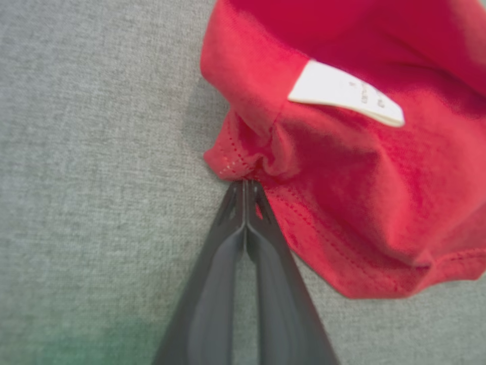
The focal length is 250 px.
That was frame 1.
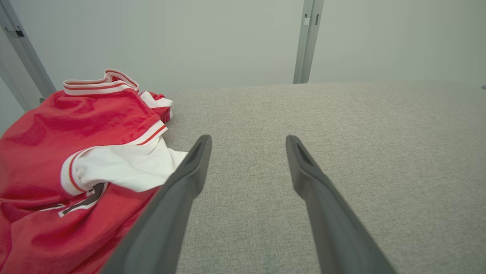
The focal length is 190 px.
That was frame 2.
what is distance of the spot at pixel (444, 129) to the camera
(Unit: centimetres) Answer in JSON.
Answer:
{"estimate_cm": 29.4}
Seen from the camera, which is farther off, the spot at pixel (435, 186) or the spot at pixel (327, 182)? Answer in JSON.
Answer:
{"estimate": "spot at pixel (435, 186)"}
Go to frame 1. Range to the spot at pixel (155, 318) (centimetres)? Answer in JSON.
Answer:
{"estimate_cm": 7.5}
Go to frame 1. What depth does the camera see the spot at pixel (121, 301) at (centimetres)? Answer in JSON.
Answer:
{"estimate_cm": 7.3}
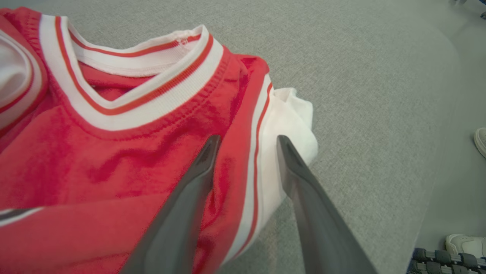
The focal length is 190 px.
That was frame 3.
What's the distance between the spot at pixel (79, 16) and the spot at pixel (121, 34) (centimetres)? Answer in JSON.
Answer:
{"estimate_cm": 4.0}
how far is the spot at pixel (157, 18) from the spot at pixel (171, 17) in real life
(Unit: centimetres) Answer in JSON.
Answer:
{"estimate_cm": 1.4}
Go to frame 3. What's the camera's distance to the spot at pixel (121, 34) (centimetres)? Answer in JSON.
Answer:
{"estimate_cm": 14.2}
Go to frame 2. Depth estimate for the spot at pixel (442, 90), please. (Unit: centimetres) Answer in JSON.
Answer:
{"estimate_cm": 42.8}
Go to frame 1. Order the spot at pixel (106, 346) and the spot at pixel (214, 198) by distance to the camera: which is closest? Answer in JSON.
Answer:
{"estimate": "spot at pixel (106, 346)"}
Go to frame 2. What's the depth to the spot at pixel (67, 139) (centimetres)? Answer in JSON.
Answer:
{"estimate_cm": 21.3}
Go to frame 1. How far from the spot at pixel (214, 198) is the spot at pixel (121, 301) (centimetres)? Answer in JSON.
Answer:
{"estimate_cm": 4.3}
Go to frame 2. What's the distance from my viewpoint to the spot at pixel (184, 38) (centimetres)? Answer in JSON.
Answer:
{"estimate_cm": 58.7}
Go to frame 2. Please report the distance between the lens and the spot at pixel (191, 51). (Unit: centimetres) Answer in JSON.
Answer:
{"estimate_cm": 62.0}
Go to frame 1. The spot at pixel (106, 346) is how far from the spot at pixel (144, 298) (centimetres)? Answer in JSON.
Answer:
{"estimate_cm": 1.6}
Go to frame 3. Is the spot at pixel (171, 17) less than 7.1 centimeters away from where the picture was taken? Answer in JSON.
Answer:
{"estimate": false}
